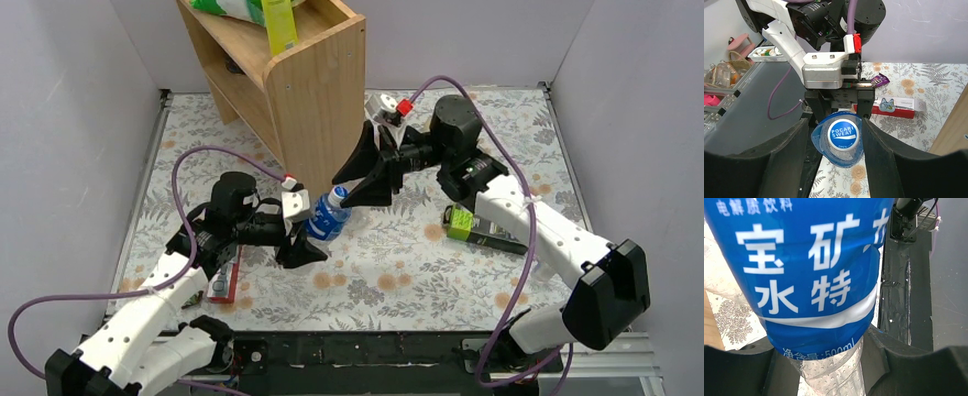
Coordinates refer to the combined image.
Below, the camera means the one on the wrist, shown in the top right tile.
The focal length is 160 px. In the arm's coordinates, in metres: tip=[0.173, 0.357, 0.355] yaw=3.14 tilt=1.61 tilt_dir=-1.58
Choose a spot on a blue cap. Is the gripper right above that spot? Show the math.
Blue cap: pixel (843, 134)
Where the gripper would land: (835, 123)
Offset right in the image ~ 0.007 m
Offset up in the image ~ -0.010 m
Image right, in the arm's axes = (cos(yaw), sin(yaw)) = (cos(3.14), sin(3.14)) = (-1.000, 0.002)
Image up, in the arm's axes = (-sin(yaw), cos(yaw)) = (-0.002, -1.000)
Move = offset right * image right + offset up * image up = 0.007 * (-1.000, 0.002) + (-0.010) * (-0.002, -1.000) = (-0.007, 0.010) m
Goal = tip + move = (0.173, 0.357) + (-0.007, 0.010) = (0.166, 0.367) m
Distance to move = sqrt((-0.007)**2 + 0.010**2) = 0.012 m
Lined up (within 0.02 m)? 0.012 < 0.02, so yes
